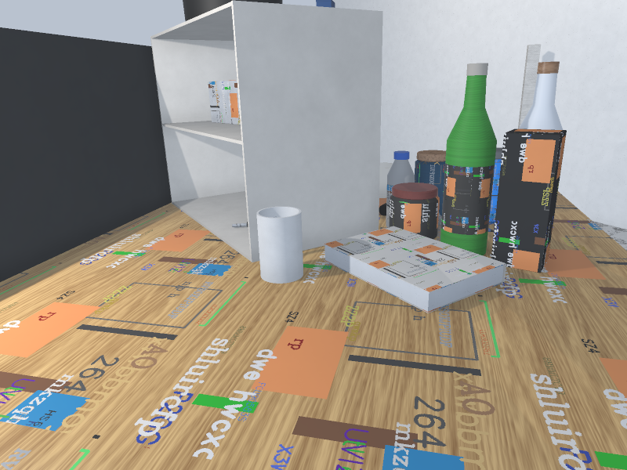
camera to the jar at 414,208 distance pls
Answer: 79.6 centimetres
camera to the bottle at 469,169 distance pls
Answer: 70.4 centimetres
camera to the book at 415,267 distance pls
Answer: 63.9 centimetres
